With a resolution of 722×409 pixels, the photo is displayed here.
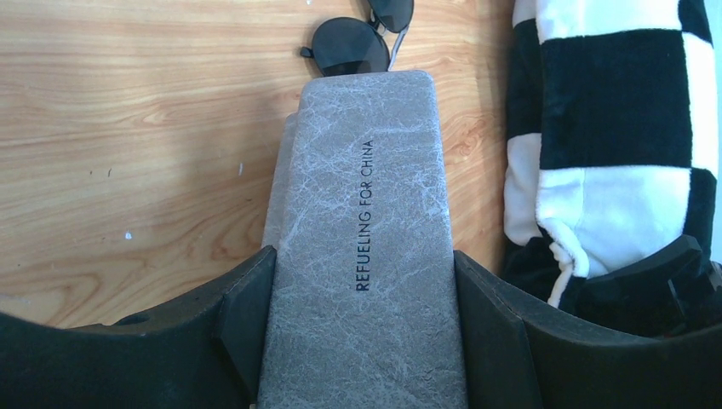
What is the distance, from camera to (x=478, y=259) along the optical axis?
415 millimetres

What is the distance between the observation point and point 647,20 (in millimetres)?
384

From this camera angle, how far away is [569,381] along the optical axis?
63mm

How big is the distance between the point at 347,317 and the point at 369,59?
0.195 metres

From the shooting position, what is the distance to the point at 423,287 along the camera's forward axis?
12.4 cm

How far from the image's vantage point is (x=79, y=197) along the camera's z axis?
145 millimetres

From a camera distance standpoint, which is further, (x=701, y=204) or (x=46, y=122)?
(x=701, y=204)

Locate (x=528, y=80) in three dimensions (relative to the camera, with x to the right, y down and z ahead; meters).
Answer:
(0.192, -0.153, 0.437)

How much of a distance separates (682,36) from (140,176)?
1.652ft

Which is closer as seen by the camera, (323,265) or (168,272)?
(323,265)

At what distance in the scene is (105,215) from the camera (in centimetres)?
15.2

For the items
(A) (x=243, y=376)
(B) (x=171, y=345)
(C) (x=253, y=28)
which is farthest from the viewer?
(C) (x=253, y=28)

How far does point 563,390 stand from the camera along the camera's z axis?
6.4 cm

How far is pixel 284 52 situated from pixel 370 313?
174 millimetres

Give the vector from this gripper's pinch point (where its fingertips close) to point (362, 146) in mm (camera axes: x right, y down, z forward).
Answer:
(-2, -45, 8)

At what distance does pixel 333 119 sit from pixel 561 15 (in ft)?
1.220

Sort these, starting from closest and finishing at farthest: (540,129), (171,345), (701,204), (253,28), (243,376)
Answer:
(171,345)
(243,376)
(253,28)
(701,204)
(540,129)

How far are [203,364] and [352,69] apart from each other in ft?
0.700

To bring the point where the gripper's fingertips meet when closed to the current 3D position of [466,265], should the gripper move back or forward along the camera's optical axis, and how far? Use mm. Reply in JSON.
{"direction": "back", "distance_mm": 26}

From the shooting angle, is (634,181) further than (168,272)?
Yes

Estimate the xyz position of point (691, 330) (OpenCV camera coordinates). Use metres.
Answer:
(0.288, 0.108, 0.322)

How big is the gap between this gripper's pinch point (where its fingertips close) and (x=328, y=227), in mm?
21

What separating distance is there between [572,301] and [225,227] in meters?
0.343

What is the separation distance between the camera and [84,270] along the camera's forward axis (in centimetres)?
14.6

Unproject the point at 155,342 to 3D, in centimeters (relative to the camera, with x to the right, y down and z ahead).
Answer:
(-3.6, 2.3, 6.2)

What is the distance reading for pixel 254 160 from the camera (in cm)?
20.6

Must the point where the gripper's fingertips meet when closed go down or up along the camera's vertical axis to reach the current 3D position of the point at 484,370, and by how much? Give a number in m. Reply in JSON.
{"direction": "down", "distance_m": 0.024}
